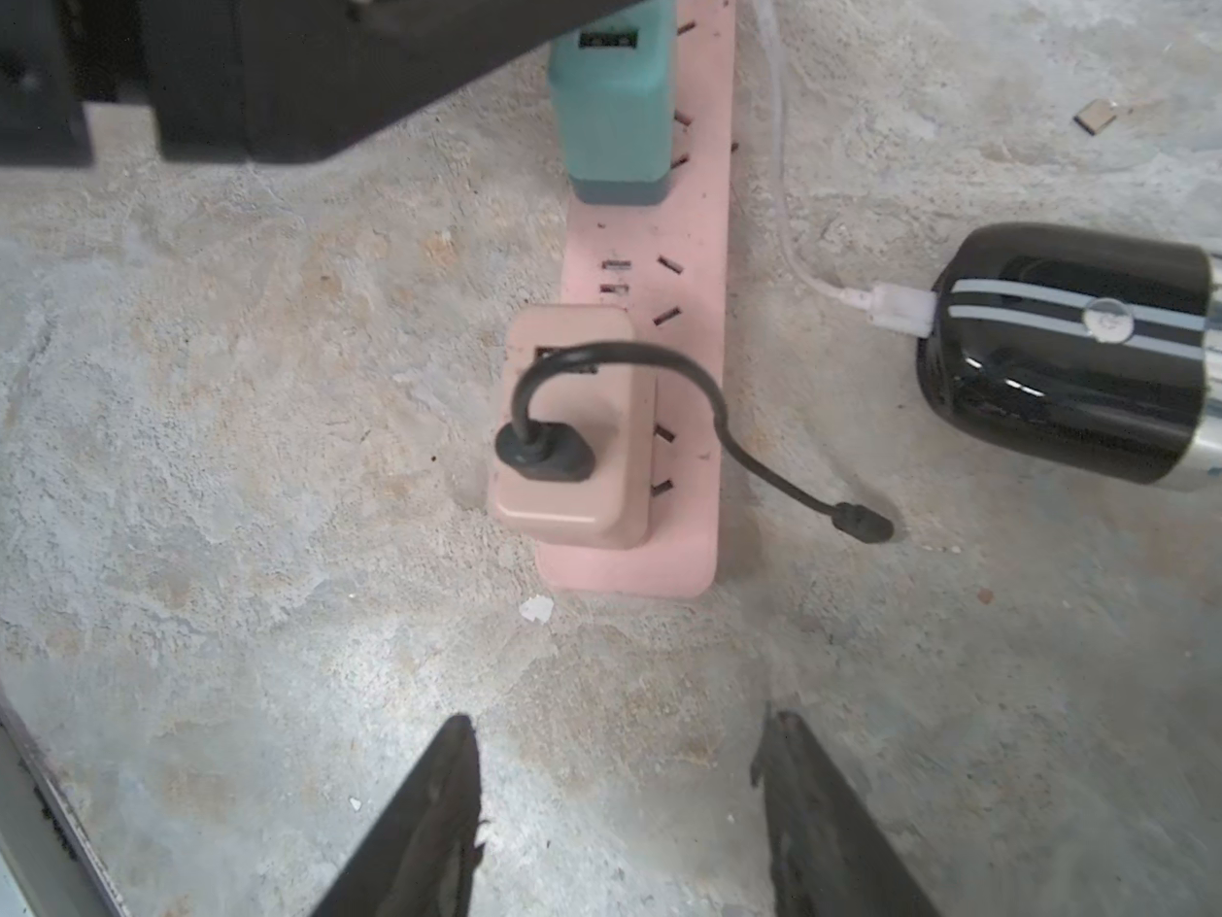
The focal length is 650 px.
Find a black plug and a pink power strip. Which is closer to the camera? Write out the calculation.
Black plug: pixel (560, 461), depth: about 11.5 cm
Pink power strip: pixel (644, 258), depth: about 17.5 cm
Comparison: 11.5 < 17.5
Closer: black plug
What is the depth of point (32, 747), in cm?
18.8
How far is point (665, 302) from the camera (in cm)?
17.2
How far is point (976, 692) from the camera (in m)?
0.162
